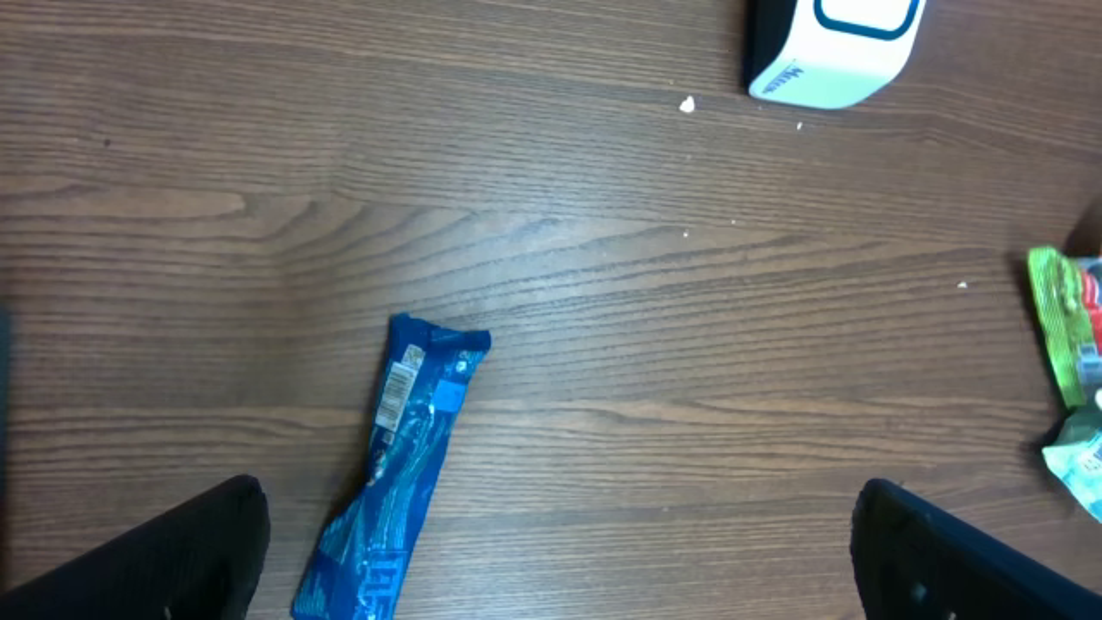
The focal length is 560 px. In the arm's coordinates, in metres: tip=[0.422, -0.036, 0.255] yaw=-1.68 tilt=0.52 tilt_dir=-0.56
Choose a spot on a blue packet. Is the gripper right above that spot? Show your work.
Blue packet: at (350, 588)
Going straight down, the gripper lands at: (451, 374)
Offset right in the image: about -0.054 m
Offset up in the image: about -0.120 m
Image right, in the arm's axes = (cos(yaw), sin(yaw)) = (cos(-1.68), sin(-1.68)) = (-0.109, -0.994)
Image up, in the arm's axes = (-sin(yaw), cos(yaw)) = (0.994, -0.109)
Move = offset right * image right + offset up * image up = -0.054 * (-0.109, -0.994) + (-0.120) * (0.994, -0.109) = (-0.113, 0.067) m
New position = tip + move = (0.422, -0.036) + (-0.113, 0.067) = (0.309, 0.031) m
Distance to move = sqrt((-0.113)^2 + 0.067^2) = 0.131 m
Lined up (within 0.02 m)? 0.131 >= 0.02, so no
